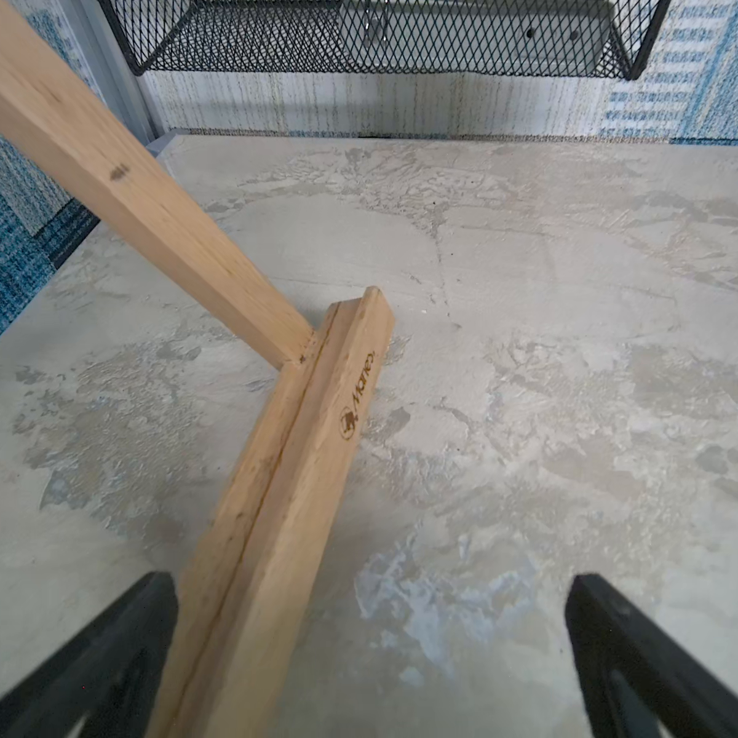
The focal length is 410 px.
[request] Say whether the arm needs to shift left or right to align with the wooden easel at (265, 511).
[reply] left
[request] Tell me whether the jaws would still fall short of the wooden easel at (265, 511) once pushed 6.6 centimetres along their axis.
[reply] no
